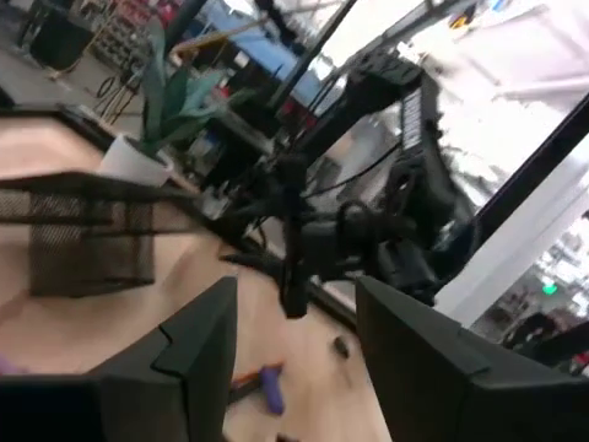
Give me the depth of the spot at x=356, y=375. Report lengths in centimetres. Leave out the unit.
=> 52
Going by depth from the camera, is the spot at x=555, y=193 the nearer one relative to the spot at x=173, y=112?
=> No
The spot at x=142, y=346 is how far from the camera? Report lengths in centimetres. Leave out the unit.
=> 7
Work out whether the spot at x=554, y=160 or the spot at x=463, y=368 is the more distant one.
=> spot at x=554, y=160
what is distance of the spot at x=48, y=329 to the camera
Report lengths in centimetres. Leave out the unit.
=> 26
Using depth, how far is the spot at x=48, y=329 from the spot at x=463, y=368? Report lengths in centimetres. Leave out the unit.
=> 29
